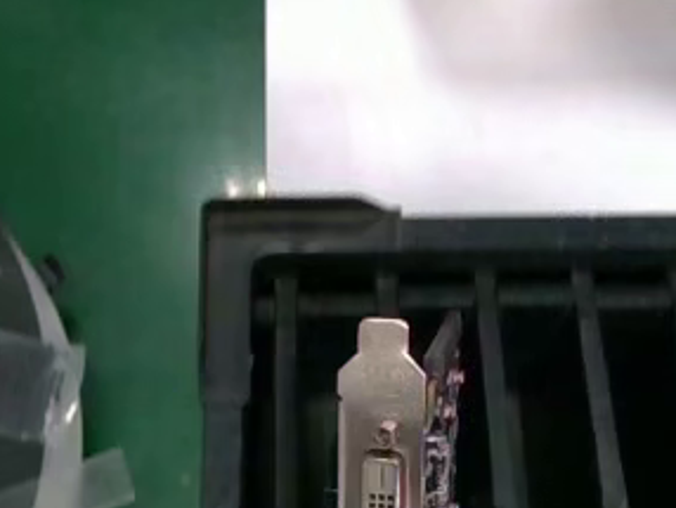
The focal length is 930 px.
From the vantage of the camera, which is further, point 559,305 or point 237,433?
point 559,305

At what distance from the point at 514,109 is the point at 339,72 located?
10.5 centimetres

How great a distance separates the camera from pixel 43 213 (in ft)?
4.259

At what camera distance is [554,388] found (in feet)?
1.373

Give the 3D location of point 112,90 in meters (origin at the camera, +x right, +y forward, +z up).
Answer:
(-0.339, 1.386, 0.245)

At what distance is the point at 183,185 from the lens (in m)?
1.322

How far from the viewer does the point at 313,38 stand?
0.559m

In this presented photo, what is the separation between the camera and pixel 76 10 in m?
1.449

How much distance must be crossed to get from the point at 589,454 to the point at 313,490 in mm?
109

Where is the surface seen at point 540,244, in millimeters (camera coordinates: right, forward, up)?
(76, 350, 4)

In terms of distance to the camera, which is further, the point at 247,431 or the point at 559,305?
the point at 559,305

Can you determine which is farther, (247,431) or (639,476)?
(639,476)

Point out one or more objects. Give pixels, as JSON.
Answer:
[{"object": "graphics card", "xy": [384, 490]}]

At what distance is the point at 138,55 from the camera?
1.415m

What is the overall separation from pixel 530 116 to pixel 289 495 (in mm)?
305

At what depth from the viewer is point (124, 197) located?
1312 mm

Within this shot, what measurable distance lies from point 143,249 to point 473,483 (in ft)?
3.196

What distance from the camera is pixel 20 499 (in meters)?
0.905
